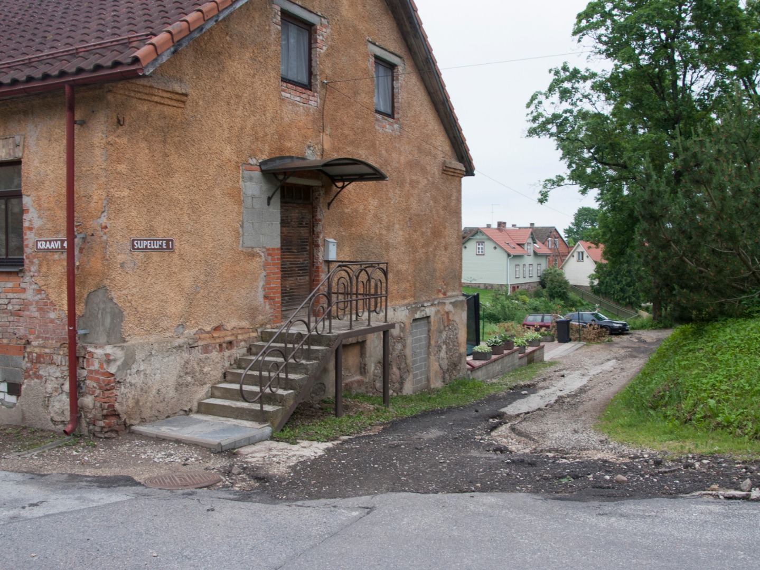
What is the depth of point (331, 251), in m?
10.852
